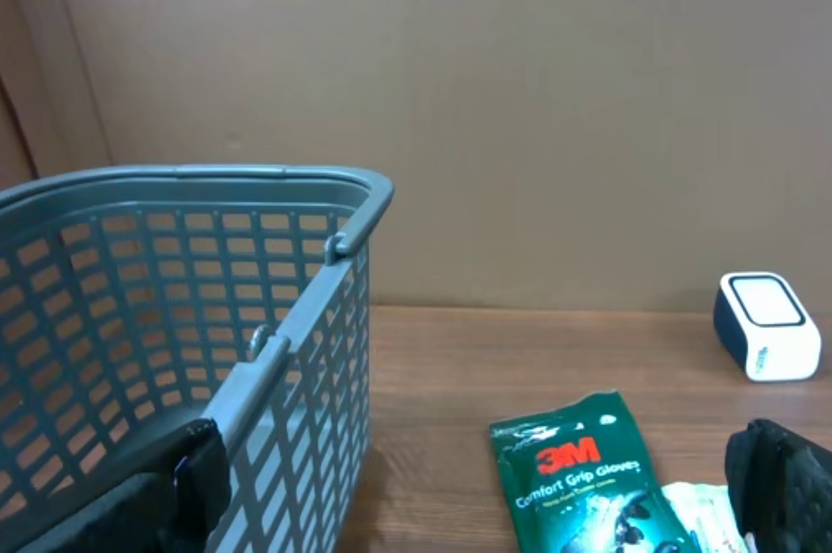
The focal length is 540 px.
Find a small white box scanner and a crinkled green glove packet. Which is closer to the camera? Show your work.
Small white box scanner: at (765, 325), depth ≈ 62.4 cm
Crinkled green glove packet: at (588, 504), depth ≈ 43.6 cm
Comparison: 43.6 < 62.4
Closer: crinkled green glove packet
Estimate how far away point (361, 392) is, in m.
0.425
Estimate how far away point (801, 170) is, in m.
0.676
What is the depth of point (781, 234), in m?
0.716
